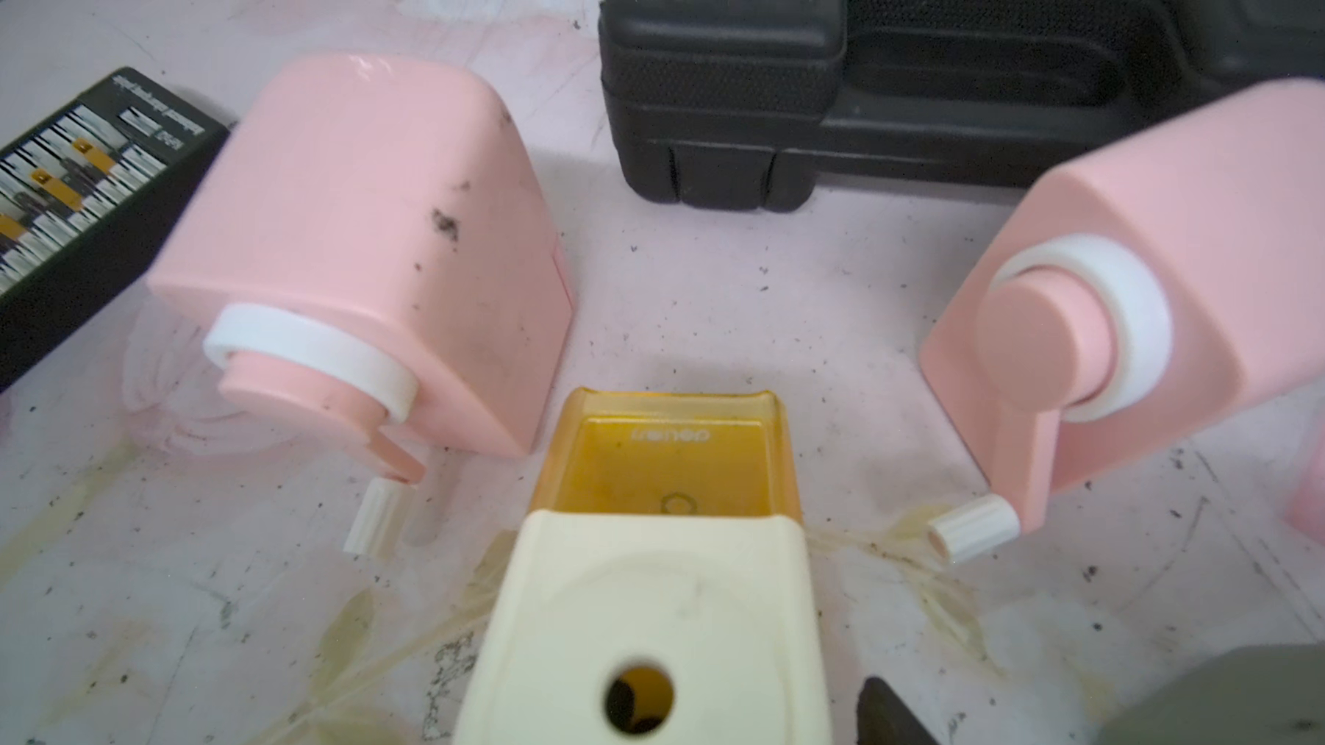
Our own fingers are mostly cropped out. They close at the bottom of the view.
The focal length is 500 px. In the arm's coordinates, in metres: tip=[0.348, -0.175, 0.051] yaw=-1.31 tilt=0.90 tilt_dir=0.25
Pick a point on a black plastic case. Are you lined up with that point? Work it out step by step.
Black plastic case: at (762, 93)
Spot straight below the gripper: (697, 708)
Offset right in the image ≈ 0.020 m
Offset up in the image ≈ 0.148 m
Image right, in the arm's axes = (cos(yaw), sin(yaw)) = (cos(-1.31), sin(-1.31)) = (0.258, -0.966)
Image up, in the arm's axes = (-sin(yaw), cos(yaw)) = (0.966, 0.258)
Move = offset right × image right + offset up × image up = 0.020 × (0.258, -0.966) + 0.148 × (0.966, 0.258) = (0.148, 0.019) m
Goal = tip + move = (0.348, -0.175) + (0.148, 0.019) = (0.496, -0.156) m
Distance to move = √(0.148² + 0.019²) = 0.149 m
Lined up (within 0.02 m)? 0.149 ≥ 0.02, so no
